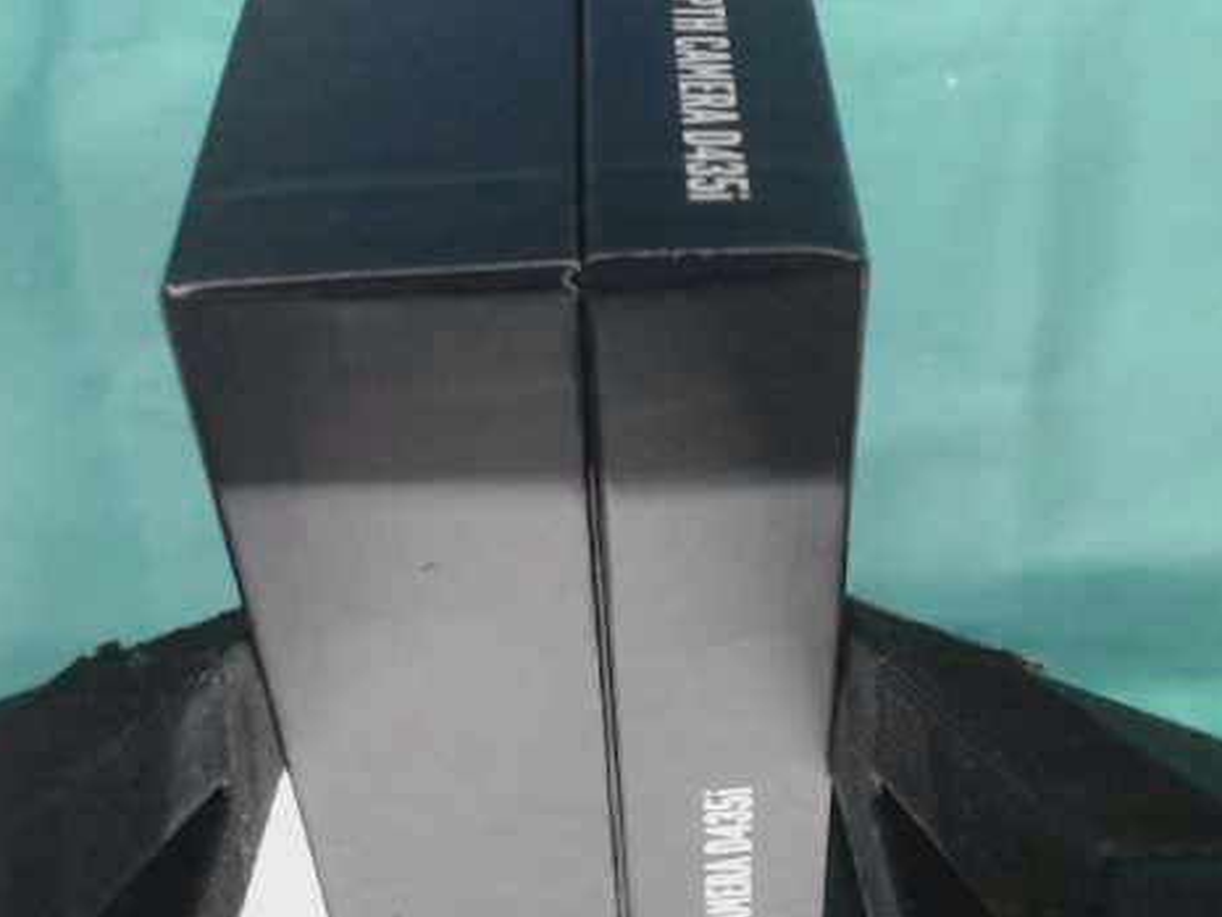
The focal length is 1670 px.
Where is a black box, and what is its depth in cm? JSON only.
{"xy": [516, 292], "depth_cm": 11.6}
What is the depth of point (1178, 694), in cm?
53.0
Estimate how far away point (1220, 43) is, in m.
0.429
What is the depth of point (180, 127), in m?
0.432
